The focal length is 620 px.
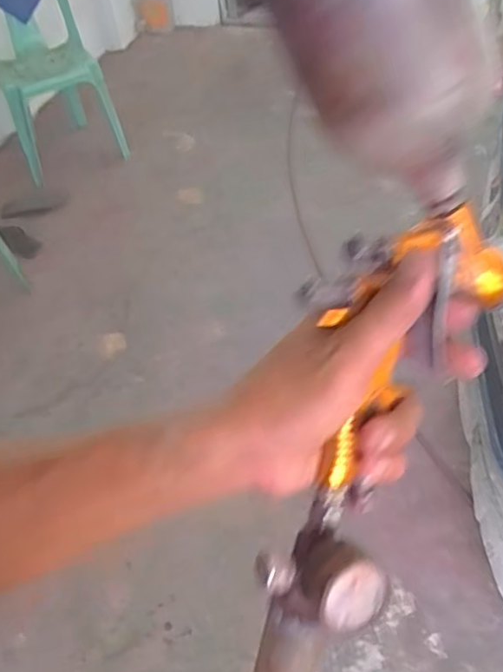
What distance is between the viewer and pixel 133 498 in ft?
1.095

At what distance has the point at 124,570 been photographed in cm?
148.3

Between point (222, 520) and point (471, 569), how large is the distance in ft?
1.902

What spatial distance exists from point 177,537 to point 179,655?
0.887 ft

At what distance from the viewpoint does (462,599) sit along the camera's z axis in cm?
136.3

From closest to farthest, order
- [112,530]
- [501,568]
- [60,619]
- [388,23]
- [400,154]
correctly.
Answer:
[388,23] < [400,154] < [112,530] < [501,568] < [60,619]

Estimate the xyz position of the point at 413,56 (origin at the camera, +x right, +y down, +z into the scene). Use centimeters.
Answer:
(6.7, -11.6, 25.2)

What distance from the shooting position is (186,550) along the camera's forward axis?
1520 mm

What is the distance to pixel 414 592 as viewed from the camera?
1382 mm

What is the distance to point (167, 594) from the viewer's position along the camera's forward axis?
55.31 inches

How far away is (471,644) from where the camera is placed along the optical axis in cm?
130.7

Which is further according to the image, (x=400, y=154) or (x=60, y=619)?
(x=60, y=619)

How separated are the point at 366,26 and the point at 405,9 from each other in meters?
0.016

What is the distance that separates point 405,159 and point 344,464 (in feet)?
0.514

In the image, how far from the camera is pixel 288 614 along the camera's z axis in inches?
13.01

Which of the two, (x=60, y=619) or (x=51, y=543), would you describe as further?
(x=60, y=619)

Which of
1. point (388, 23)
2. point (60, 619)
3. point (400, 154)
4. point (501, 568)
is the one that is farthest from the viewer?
point (60, 619)

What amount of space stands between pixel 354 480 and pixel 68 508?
0.157m

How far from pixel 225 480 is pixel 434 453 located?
1.285 meters

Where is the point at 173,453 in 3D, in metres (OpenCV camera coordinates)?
(-0.039, 0.059, 0.315)

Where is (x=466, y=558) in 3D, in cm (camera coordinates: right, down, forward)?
(48.3, 49.8, 140.3)

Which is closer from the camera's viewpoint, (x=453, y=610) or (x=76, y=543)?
(x=76, y=543)

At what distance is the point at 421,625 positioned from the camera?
4.360ft
